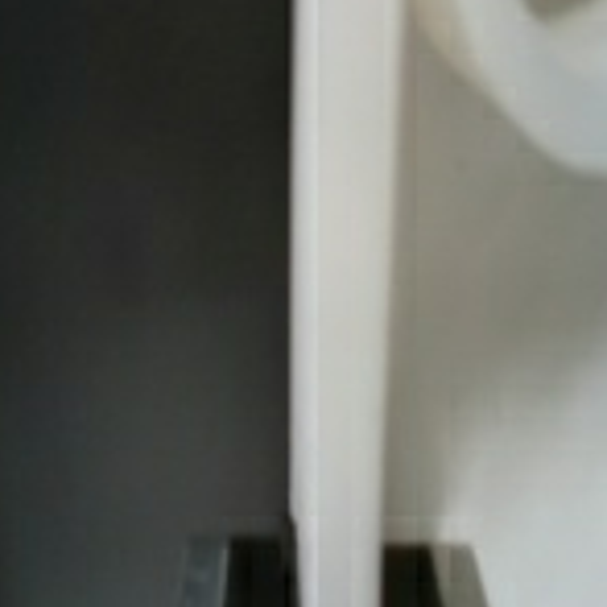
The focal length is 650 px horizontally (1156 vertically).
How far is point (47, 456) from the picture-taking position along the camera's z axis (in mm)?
114

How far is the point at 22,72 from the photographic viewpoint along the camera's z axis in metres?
0.101

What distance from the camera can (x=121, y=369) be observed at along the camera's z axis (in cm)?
11.0

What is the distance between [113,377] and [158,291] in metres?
0.012

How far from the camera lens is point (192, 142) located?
0.102 meters

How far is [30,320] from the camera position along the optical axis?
10.9 cm

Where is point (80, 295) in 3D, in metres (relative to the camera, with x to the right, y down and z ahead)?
(-0.037, -0.001, 0.107)

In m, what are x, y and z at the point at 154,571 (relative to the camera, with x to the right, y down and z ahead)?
(-0.026, 0.027, 0.117)

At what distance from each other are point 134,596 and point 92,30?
0.057 m

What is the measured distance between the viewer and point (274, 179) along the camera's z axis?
104mm

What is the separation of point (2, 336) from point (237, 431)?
1.60 inches

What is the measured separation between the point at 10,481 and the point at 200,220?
0.044m

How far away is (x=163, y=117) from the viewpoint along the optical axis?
0.101 m

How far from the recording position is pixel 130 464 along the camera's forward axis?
11.4 centimetres

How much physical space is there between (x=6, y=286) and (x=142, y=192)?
0.025 meters

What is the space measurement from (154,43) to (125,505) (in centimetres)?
4.6

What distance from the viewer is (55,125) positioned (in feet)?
0.334

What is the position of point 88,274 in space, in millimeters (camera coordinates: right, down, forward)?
(-35, -3, 107)
